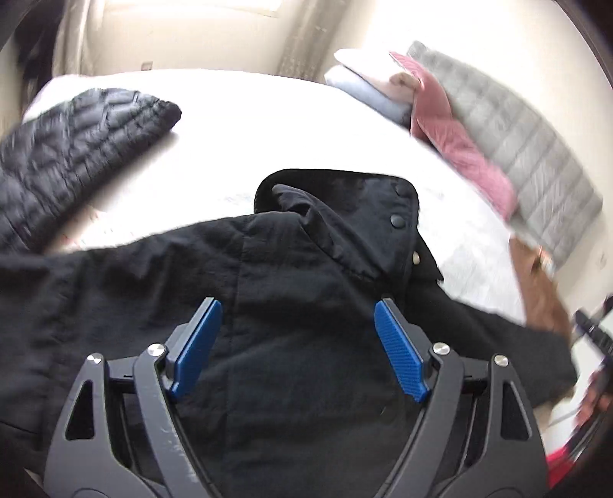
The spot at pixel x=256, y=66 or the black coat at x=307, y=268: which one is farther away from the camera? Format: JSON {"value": "spot at pixel x=256, y=66"}
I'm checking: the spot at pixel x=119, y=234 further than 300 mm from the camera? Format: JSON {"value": false}
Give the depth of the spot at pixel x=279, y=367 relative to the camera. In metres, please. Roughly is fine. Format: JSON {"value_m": 0.15}
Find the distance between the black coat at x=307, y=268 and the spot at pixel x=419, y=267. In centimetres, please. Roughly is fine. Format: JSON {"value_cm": 11}
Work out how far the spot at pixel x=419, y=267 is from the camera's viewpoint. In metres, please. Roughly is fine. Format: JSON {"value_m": 0.21}
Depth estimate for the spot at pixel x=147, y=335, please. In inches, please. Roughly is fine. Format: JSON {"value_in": 5}
